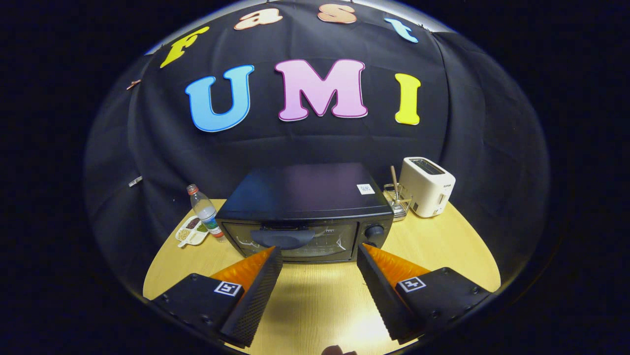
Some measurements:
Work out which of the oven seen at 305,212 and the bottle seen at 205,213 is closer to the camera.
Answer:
Of the bottle seen at 205,213 and the oven seen at 305,212, the one nearer the lens is the oven.
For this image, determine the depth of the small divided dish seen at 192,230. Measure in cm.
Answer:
The depth at the small divided dish seen at 192,230 is 42.4 centimetres.
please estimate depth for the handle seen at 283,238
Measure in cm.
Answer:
Measured from the camera, the handle seen at 283,238 is 23.5 centimetres away.
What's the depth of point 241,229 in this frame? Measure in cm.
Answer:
Looking through the camera, point 241,229 is about 26.0 centimetres away.
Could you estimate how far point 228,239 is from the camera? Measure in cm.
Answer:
In camera coordinates, point 228,239 has a depth of 27.8 centimetres.
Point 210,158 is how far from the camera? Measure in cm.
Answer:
Point 210,158 has a depth from the camera of 66.0 centimetres.
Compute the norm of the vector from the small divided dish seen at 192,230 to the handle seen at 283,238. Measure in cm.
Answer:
The real-world distance between the small divided dish seen at 192,230 and the handle seen at 283,238 is approximately 48.4 centimetres.
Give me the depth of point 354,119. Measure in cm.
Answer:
The distance from the camera to point 354,119 comes out to 64.5 centimetres.
